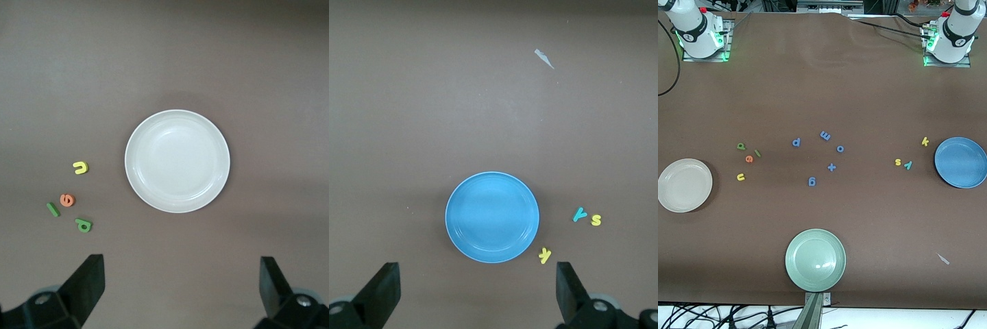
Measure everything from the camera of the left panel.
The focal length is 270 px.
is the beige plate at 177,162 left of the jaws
yes
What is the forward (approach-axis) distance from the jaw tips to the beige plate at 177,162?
~14.3 in
